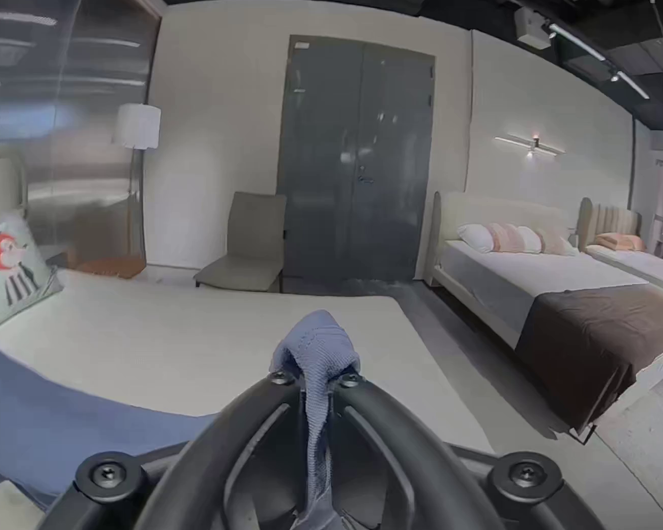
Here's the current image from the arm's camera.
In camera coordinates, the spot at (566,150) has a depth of 263 cm.
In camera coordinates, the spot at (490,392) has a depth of 131 cm.
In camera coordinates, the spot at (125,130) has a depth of 152 cm.
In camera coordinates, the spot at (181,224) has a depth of 247 cm.
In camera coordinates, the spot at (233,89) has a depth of 218 cm.
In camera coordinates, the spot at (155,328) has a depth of 80 cm.
